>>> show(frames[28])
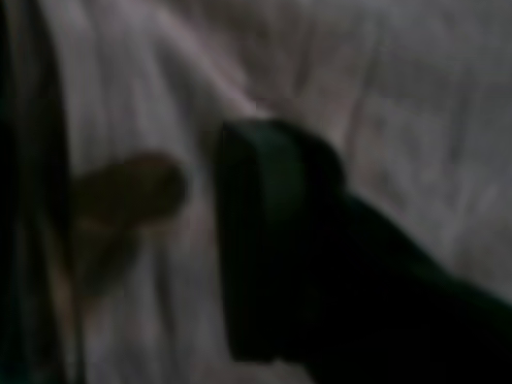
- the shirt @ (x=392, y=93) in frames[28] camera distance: 14.5 centimetres
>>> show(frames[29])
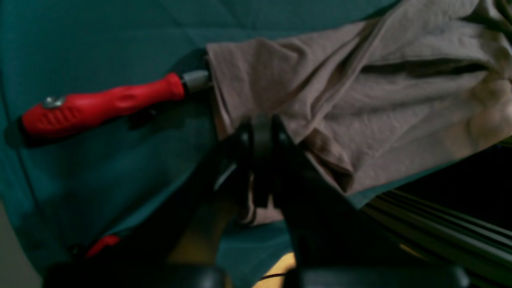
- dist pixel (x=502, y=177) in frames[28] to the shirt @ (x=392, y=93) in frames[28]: 4.2 centimetres
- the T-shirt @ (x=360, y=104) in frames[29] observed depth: 19.7 centimetres
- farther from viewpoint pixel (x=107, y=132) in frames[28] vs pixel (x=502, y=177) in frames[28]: pixel (x=502, y=177) in frames[28]
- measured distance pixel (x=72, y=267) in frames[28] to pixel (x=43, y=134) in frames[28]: 3.0 centimetres
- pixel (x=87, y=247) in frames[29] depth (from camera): 13.8 centimetres
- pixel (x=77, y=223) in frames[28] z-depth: 11.5 centimetres
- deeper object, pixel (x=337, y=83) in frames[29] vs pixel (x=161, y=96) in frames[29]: pixel (x=337, y=83) in frames[29]
